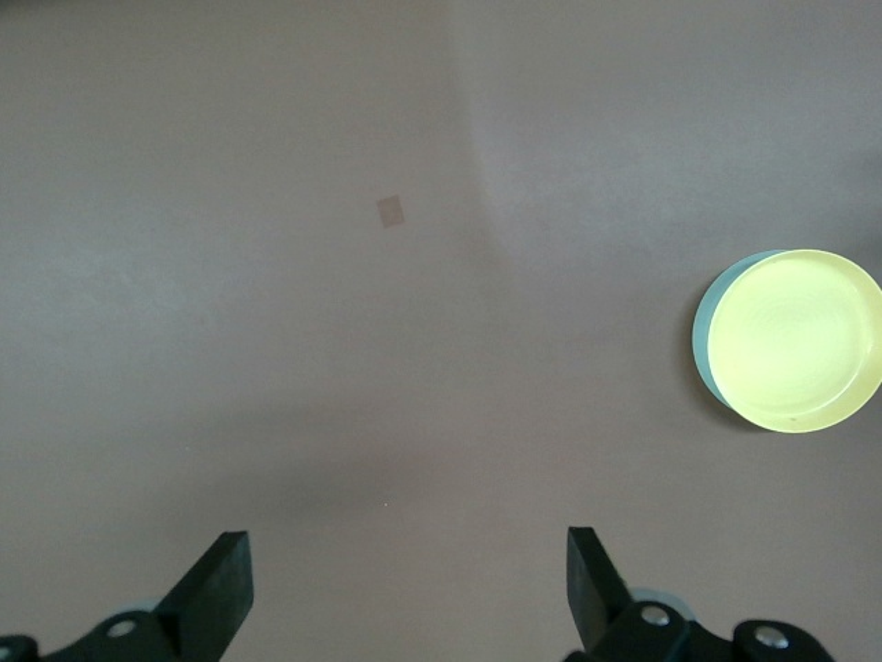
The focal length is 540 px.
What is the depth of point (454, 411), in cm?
57.8
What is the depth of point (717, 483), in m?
0.581
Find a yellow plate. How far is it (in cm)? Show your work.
Location: (794, 337)
Endpoints: (795, 251), (795, 432)
Size in pixels = 432 - 251 = 181 px
Actual size: about 18.8 cm
Distance = focal length * actual size / size in pixels = 540 * 18.8 / 181 = 56.1 cm
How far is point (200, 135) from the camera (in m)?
0.555
